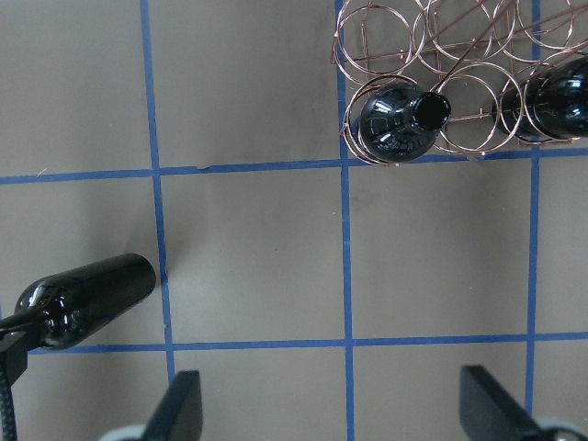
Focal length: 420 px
how far away is the basket seen at [441, 55] from the camera in this shot Answer: about 52.3 centimetres
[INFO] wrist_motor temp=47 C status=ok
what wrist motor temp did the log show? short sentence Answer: The wrist motor temperature was 47 C.
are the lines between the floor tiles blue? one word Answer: Yes
Not the pixel distance, the real one: how far is the basket seen at [441, 55] from the spot at pixel [329, 184]? Answer: about 20.9 centimetres
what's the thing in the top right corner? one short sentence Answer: It's a copper-coloured wire rack with dark bottles in it.
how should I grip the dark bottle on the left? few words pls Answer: Firmly around the body, without squeezing hard
